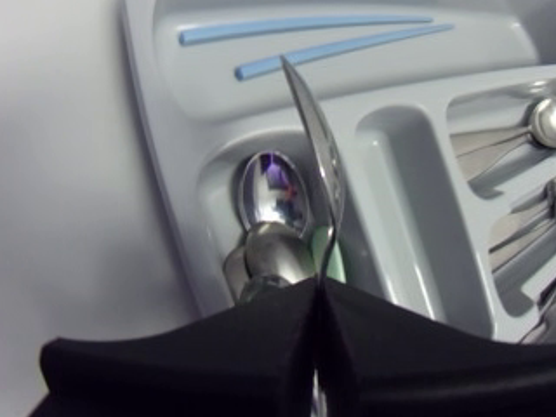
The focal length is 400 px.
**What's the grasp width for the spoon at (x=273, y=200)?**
Something like 2.7 cm.

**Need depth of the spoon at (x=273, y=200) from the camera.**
Roughly 16.2 cm from the viewpoint.

